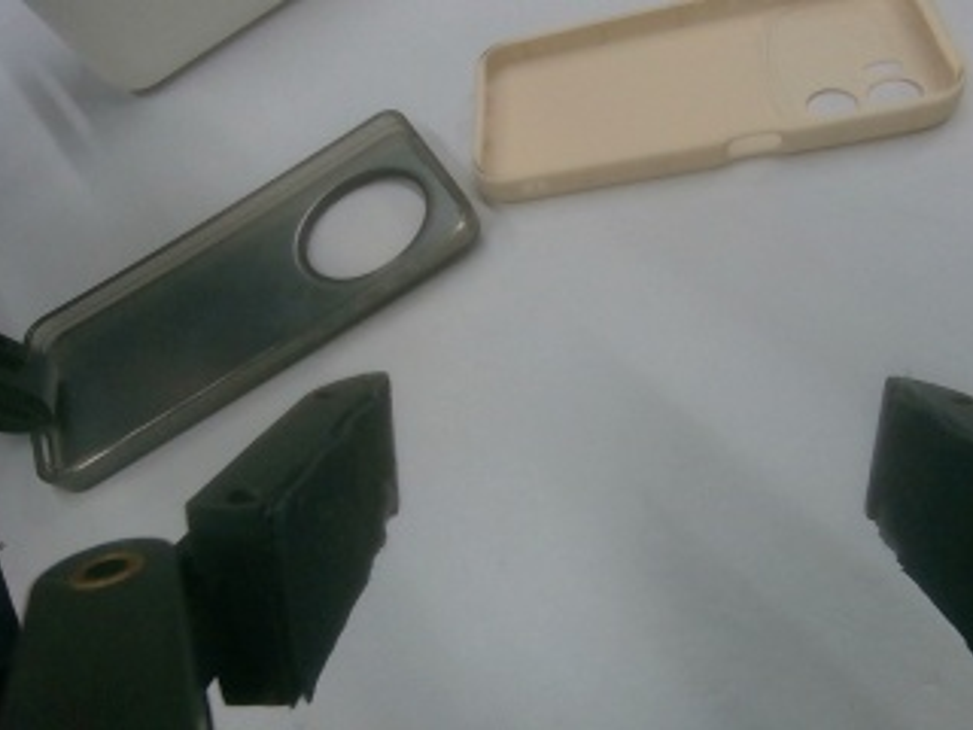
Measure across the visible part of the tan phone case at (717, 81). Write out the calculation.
Physical size ≈ 17.0 cm
Opposite edges: (476, 125), (949, 40)
Apparent size = √((949 - 476)² + (125 - 40)²) = 481 px
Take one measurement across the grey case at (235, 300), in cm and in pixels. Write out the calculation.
Physical size ≈ 16.1 cm
Opposite edges: (57, 408), (444, 174)
Apparent size = √((444 - 57)² + (408 - 174)²) = 452 px
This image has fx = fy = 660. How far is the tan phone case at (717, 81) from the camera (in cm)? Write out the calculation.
Distance = focal length × physical size / apparent size = 660 × 17.0 / 481 = 23.3 cm
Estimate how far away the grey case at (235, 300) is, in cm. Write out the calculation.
Distance = focal length × physical size / apparent size = 660 × 16.1 / 452 = 23.5 cm
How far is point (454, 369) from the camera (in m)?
0.209
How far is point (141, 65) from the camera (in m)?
0.309
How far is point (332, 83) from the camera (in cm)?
29.6
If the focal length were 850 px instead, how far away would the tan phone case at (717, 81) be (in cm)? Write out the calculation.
Distance = focal length × physical size / apparent size = 850 × 17.0 / 481 = 30.0 cm
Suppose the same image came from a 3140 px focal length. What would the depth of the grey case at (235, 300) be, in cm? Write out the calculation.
Distance = focal length × physical size / apparent size = 3140 × 16.1 / 452 = 111.8 cm
